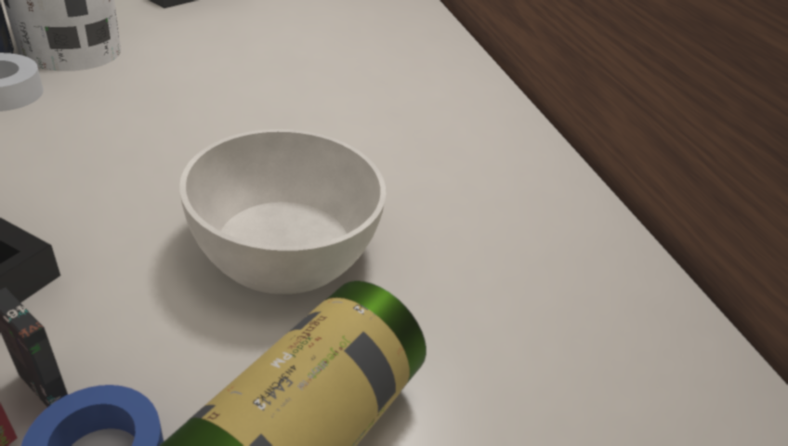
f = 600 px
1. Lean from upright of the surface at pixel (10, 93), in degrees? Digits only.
0
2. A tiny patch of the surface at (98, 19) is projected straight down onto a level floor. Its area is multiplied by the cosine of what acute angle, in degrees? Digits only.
89
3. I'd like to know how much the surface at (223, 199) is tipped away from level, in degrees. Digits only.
64
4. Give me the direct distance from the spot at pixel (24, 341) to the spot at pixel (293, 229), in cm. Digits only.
17.0
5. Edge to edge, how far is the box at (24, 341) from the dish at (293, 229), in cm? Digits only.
8.5
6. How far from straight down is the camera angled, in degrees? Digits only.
51
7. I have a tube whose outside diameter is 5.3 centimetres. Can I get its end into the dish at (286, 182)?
yes
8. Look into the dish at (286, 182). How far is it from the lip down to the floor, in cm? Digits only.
4.5
